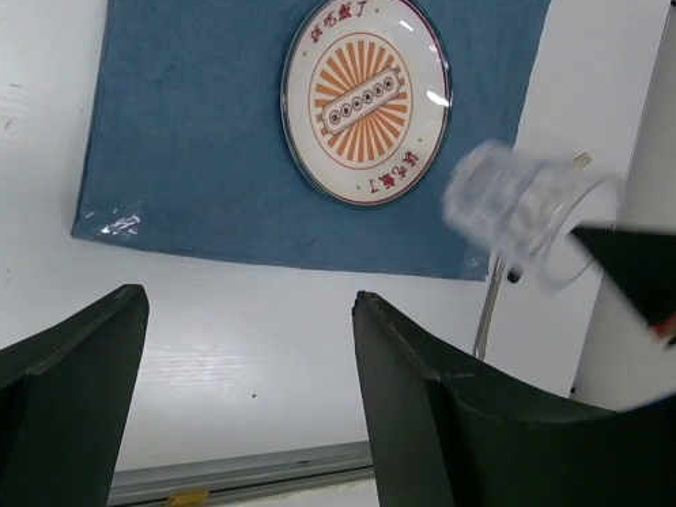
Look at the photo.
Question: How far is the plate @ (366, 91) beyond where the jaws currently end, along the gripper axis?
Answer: About 342 millimetres, forward only.

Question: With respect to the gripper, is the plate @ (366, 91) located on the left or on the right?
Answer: Should be right.

